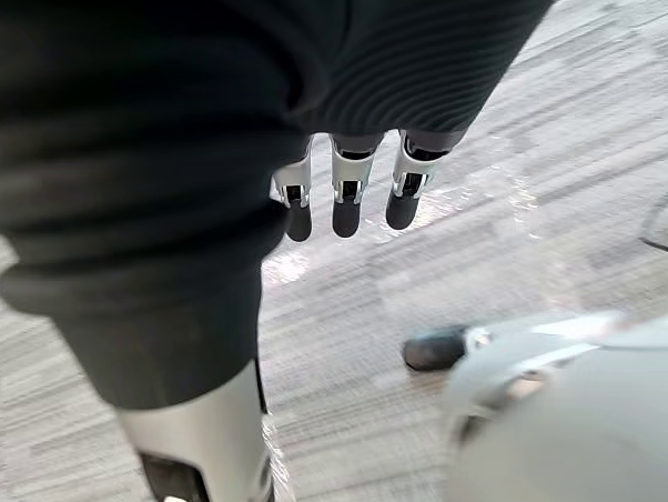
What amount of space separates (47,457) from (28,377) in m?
0.186

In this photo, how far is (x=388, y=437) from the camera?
1.726 ft

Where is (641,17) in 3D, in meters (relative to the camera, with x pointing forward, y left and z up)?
(0.581, -0.517, 0.393)

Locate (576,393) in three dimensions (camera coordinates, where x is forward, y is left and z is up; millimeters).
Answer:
(170, -120, -71)

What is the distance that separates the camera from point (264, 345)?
0.606 meters

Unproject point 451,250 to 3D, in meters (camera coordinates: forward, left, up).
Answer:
(0.563, -0.192, 0.000)

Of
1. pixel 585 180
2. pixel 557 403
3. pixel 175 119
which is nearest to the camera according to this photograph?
pixel 175 119

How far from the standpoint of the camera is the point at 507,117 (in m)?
0.593

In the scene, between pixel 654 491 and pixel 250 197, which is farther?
pixel 654 491

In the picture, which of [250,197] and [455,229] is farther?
[455,229]

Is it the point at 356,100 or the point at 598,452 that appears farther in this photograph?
the point at 598,452

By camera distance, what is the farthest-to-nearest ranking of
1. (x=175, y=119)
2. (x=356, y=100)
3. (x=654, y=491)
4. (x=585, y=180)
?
1. (x=585, y=180)
2. (x=654, y=491)
3. (x=356, y=100)
4. (x=175, y=119)

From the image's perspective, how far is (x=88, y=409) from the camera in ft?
2.213

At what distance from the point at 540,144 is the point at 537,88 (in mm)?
105

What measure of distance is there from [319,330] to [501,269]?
0.311 metres

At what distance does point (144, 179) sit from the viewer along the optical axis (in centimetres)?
4.3

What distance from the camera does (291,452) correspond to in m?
0.557

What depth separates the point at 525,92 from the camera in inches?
23.44

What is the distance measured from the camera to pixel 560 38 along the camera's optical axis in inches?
23.76

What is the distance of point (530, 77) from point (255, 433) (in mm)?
720

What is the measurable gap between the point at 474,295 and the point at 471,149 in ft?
0.824

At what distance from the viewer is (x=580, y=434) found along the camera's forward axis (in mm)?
157

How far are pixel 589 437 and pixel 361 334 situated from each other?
424 mm
